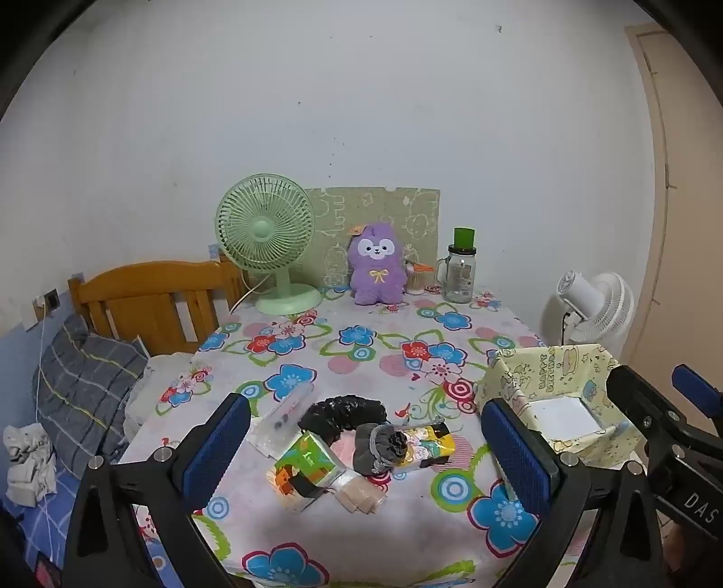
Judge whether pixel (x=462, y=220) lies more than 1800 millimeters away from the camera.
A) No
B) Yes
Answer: A)
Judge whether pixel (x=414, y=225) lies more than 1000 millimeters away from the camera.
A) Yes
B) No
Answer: B)
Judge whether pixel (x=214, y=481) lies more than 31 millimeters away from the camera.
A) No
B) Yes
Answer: B)
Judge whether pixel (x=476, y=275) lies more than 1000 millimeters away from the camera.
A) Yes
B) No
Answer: B)
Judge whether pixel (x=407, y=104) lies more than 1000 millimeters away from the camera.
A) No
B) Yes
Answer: A)
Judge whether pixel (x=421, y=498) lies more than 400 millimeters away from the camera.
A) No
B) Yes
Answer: A)
